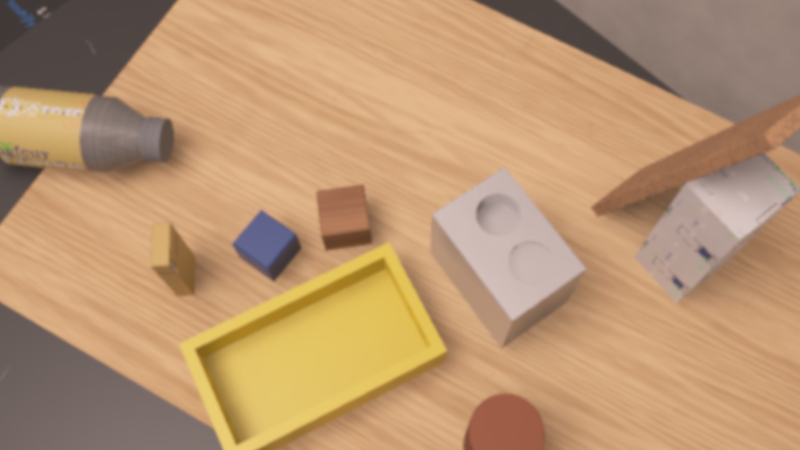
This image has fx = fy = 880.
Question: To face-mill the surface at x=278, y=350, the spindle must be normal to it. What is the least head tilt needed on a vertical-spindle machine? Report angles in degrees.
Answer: 0°

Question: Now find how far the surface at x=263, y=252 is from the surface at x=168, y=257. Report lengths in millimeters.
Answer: 62 millimetres

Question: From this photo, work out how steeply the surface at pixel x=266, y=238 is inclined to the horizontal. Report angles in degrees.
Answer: 0°

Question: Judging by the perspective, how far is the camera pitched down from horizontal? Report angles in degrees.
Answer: 69°

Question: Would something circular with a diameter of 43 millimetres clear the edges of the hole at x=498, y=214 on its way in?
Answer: nope

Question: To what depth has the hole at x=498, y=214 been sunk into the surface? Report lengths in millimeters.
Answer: 15 millimetres

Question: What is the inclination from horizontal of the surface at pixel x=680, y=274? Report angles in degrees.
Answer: 90°

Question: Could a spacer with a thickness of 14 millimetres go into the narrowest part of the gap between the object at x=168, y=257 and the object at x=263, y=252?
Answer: yep

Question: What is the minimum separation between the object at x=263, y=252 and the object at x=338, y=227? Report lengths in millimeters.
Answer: 15 millimetres

